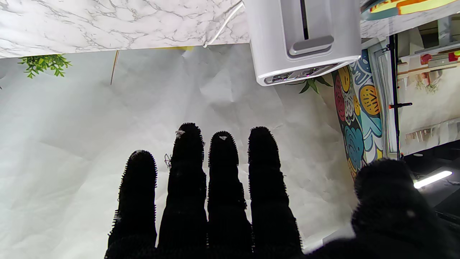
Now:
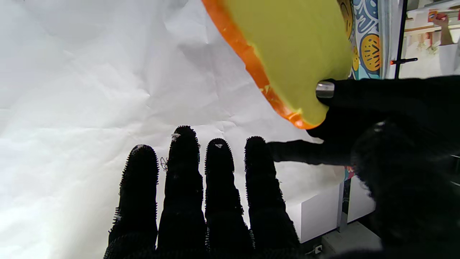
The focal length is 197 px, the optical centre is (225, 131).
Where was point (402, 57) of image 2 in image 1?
[399, 101]
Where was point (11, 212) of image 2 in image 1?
[81, 245]
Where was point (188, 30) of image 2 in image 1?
[217, 92]
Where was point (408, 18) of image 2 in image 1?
[402, 62]
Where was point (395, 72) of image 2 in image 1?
[394, 115]
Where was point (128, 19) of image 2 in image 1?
[175, 89]
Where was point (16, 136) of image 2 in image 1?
[94, 182]
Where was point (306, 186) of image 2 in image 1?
[325, 222]
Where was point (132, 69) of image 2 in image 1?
[176, 125]
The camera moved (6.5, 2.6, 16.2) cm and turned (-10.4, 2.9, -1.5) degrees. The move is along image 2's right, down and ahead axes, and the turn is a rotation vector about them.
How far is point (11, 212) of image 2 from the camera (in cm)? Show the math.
Match in image 1: (81, 245)
Lens distortion: too large to triangulate
Depth by eye ≈ 54.7 cm
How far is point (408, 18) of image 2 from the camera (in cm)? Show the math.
Match in image 1: (402, 62)
Lens distortion: too large to triangulate
Depth by eye ≈ 190.2 cm
